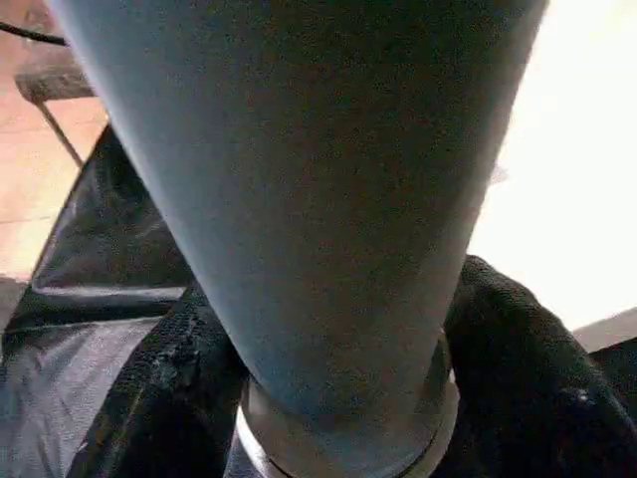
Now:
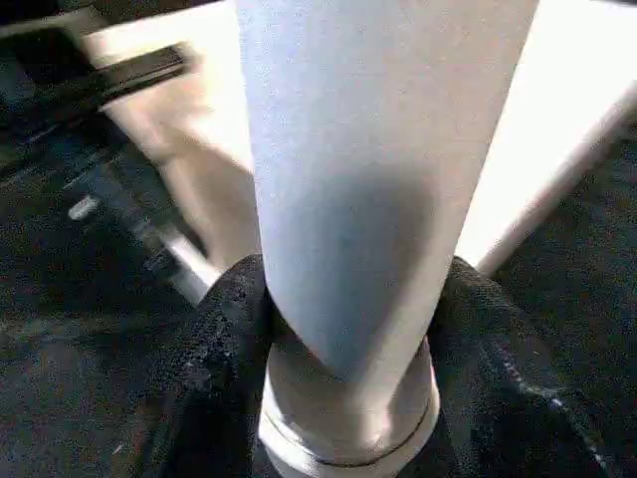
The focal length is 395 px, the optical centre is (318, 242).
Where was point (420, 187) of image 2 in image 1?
moved
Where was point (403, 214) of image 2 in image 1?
moved
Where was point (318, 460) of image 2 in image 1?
out of view
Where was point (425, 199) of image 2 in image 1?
moved
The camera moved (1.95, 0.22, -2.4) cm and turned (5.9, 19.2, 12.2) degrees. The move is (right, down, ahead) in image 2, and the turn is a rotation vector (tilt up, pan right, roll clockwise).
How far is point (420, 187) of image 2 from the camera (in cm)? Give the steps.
In image 1: it moved, so can't triangulate
Depth ≈ 6.0 cm
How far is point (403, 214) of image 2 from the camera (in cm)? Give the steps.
In image 1: it moved, so can't triangulate
Depth ≈ 6.3 cm
